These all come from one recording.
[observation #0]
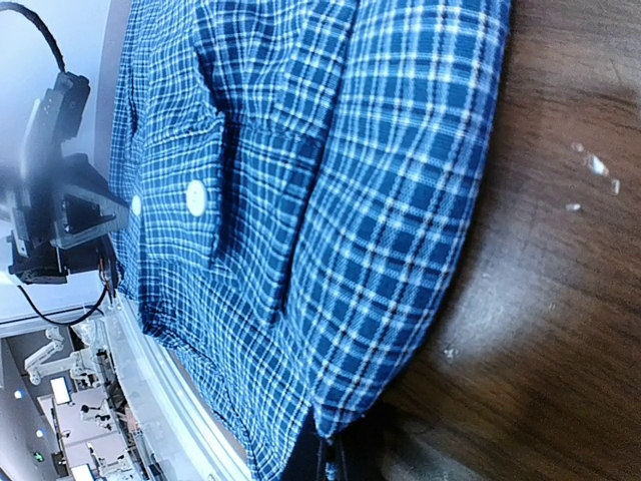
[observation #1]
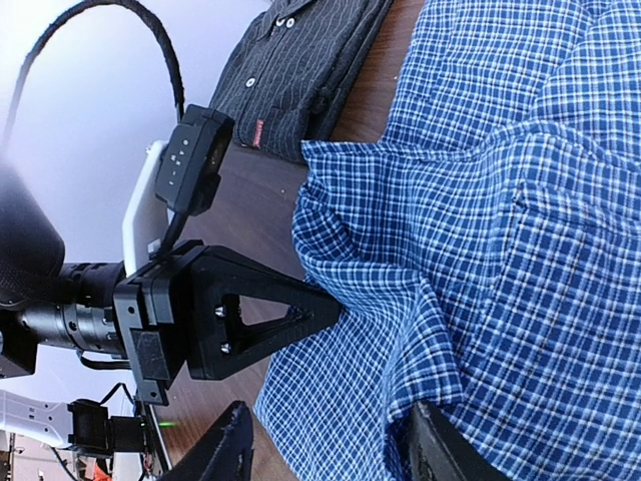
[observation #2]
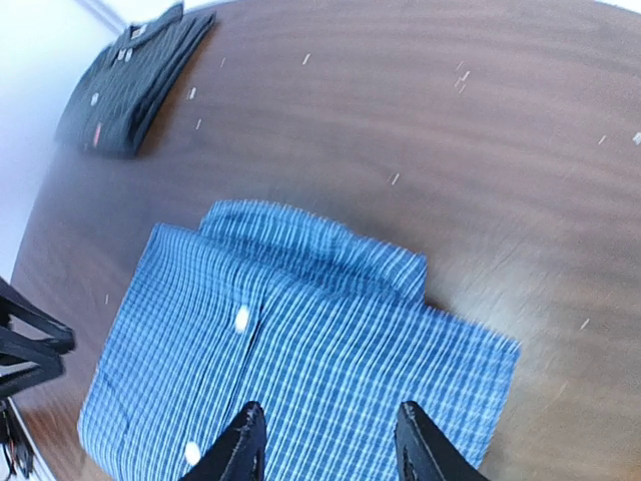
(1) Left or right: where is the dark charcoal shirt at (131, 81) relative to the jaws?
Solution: Left.
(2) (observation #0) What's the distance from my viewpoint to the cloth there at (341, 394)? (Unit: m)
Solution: 0.070 m.
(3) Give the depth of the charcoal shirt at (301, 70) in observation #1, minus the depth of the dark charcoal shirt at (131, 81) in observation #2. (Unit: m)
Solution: -0.077 m.
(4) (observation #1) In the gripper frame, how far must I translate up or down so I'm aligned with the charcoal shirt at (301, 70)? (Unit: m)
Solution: Up: 0.113 m.
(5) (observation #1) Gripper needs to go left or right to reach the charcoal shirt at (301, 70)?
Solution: Left.
